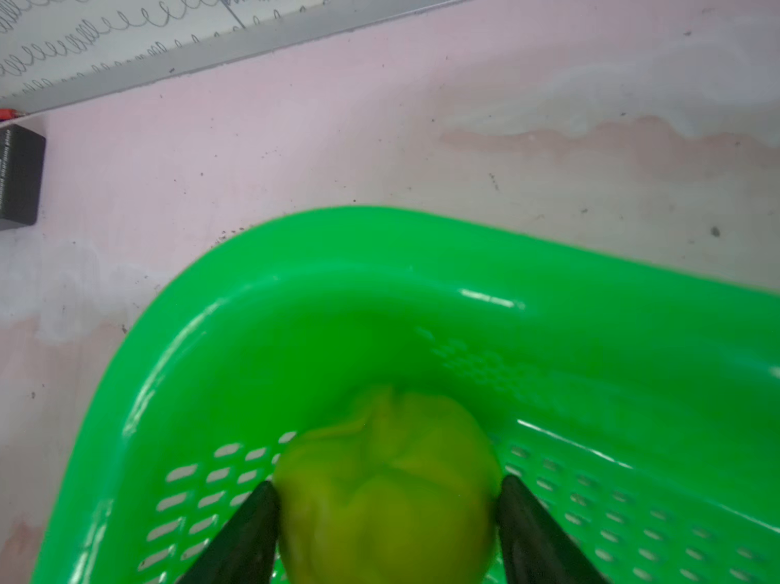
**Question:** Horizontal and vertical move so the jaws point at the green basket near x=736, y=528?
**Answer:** It needs 4.3 inches right and 0.7 inches down.

